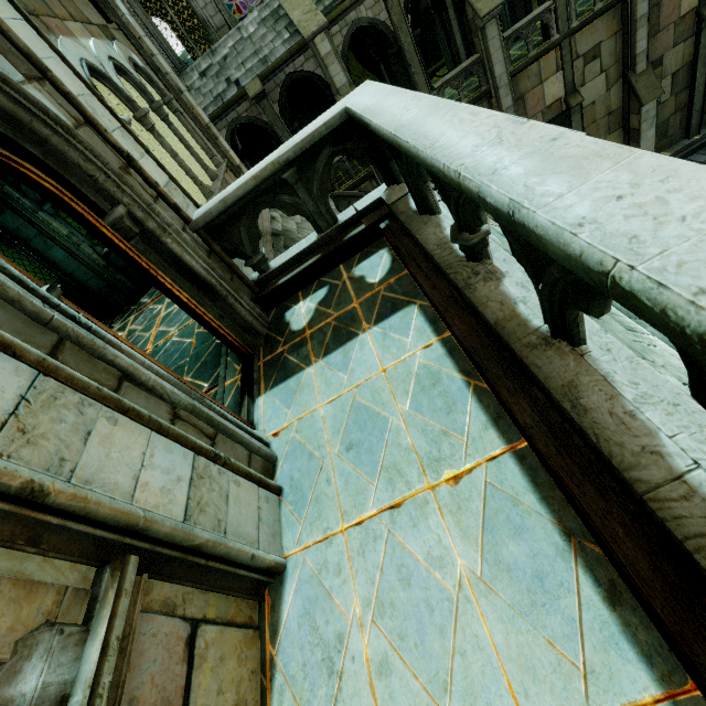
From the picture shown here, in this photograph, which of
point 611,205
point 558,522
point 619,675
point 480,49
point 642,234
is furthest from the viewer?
point 480,49

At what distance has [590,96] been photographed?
16719 millimetres

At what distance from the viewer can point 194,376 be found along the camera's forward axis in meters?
4.68

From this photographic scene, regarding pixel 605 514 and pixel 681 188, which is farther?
pixel 605 514

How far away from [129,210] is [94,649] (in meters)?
3.05

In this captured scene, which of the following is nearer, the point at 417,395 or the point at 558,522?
the point at 558,522

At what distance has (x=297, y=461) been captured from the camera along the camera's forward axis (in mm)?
2701

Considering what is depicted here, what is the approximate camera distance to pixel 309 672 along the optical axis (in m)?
1.80

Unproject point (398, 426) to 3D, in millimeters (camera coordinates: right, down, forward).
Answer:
(315, 504, 2426)

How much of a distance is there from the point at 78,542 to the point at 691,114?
27864 mm

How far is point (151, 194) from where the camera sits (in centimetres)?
340

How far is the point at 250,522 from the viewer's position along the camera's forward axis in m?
2.19

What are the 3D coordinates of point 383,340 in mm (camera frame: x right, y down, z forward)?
(261, -109, 3033)

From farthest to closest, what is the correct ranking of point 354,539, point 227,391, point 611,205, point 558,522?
point 227,391
point 354,539
point 558,522
point 611,205

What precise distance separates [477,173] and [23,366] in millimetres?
2031

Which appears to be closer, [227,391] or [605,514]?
[605,514]

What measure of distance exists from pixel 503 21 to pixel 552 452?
23152 millimetres

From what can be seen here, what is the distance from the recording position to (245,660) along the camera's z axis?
73.0 inches

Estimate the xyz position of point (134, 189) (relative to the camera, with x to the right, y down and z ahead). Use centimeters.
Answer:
(-191, -143, 308)

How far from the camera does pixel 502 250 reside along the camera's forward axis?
2.89m

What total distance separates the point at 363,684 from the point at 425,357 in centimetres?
189

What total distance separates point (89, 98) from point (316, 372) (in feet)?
10.6

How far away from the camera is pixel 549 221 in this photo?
103cm
